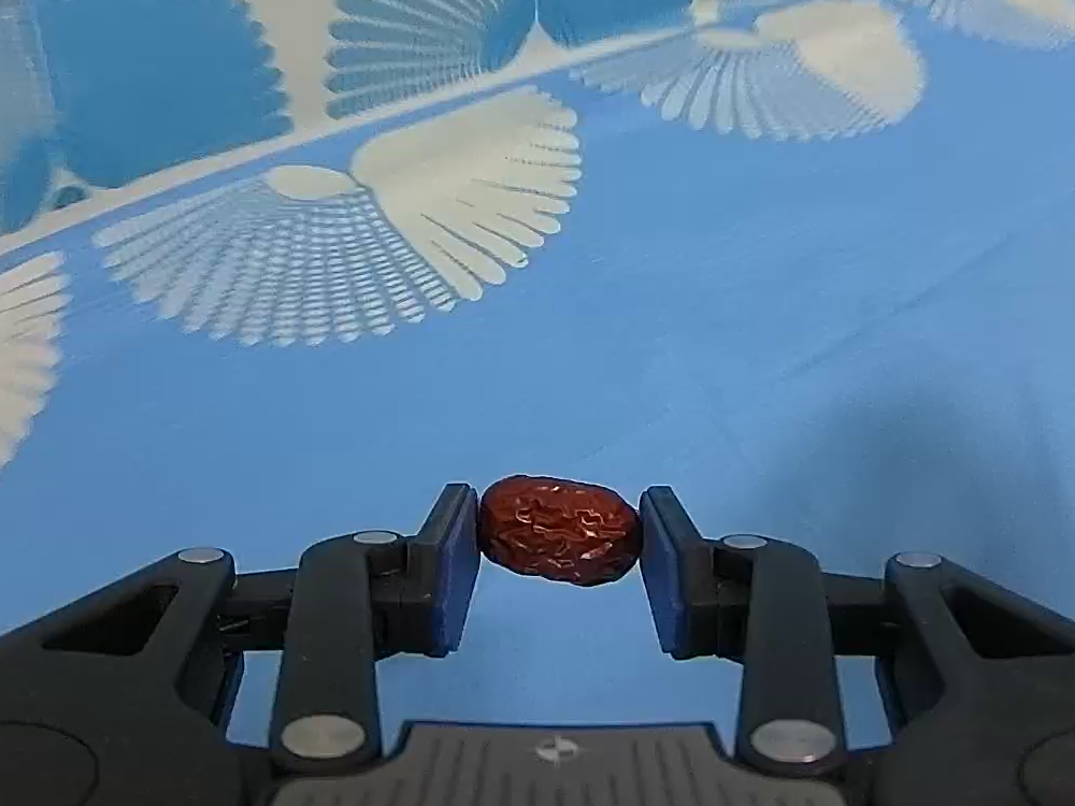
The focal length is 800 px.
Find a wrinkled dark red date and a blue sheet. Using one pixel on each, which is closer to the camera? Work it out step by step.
Wrinkled dark red date: at (561, 542), depth ≈ 13.4 cm
Blue sheet: at (803, 368), depth ≈ 34.4 cm
Comparison: 13.4 < 34.4
Closer to the camera: wrinkled dark red date
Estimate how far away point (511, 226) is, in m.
0.406
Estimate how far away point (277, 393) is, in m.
0.333
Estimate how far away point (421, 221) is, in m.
0.408
